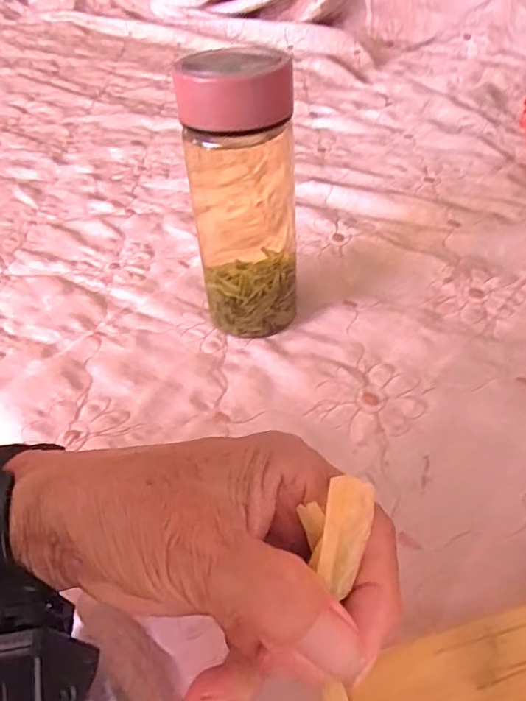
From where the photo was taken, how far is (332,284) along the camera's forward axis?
17.44 inches

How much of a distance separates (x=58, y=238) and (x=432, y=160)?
407 millimetres

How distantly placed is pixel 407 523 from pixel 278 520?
14.3cm

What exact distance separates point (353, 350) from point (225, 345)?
3.73 inches

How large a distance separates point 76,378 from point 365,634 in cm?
28.8

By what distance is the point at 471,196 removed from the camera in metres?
0.53

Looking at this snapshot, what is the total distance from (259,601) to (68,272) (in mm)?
408

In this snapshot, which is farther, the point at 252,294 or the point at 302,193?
the point at 302,193

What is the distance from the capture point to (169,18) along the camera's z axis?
3.444 feet

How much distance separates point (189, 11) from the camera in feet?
3.39

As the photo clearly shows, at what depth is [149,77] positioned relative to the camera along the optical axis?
2.808ft

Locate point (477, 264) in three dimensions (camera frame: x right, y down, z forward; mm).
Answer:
(179, -72, 451)

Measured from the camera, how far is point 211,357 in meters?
0.39

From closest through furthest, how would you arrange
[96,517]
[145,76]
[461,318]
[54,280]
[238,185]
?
1. [96,517]
2. [238,185]
3. [461,318]
4. [54,280]
5. [145,76]

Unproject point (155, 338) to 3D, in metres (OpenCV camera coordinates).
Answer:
(-0.083, -0.009, 0.412)

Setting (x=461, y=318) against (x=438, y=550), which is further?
(x=461, y=318)

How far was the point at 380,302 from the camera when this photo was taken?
427mm

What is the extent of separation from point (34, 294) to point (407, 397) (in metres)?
0.32

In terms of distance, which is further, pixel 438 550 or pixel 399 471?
pixel 399 471

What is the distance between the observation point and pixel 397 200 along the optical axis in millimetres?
532

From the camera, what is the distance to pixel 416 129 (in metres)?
0.65

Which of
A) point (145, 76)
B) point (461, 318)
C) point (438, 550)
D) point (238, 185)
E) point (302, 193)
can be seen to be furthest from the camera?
point (145, 76)

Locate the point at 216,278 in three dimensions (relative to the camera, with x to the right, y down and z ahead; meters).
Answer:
(-0.034, -0.053, 0.395)
